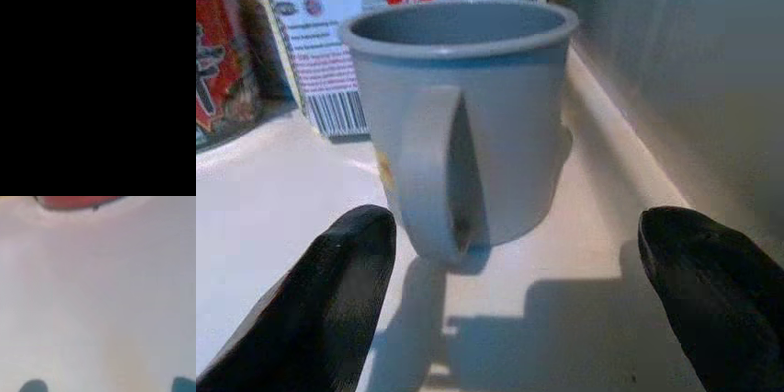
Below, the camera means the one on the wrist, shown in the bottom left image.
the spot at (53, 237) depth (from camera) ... 32.9 cm
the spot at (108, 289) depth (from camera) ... 25.0 cm
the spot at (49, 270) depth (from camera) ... 28.5 cm
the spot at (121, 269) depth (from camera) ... 26.7 cm
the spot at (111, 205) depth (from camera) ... 35.6 cm
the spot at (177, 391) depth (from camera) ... 17.8 cm
